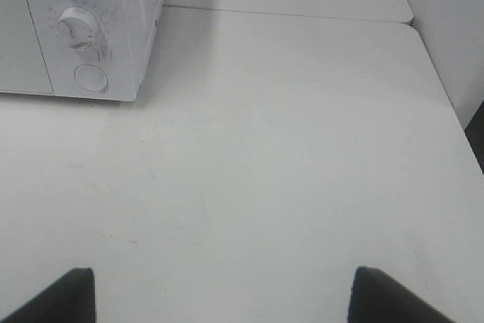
Query: How wide does the knob at (77, 25) measure, in centimeters? No need to be exact. Return JSON.
Result: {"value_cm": 4}
Query: Ignore everything else; how wide is the round button at (90, 76), in centimeters? No need to be exact. Return JSON.
Result: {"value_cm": 3}
Query: Given the round button at (90, 76) and the knob at (77, 25), return the one closer to the camera. Return JSON.
Result: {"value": "knob"}
Query: Say how far the knob at (77, 25) is from the round button at (90, 76). I need it in centimeters. No need to be exact. Return JSON.
Result: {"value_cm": 7}
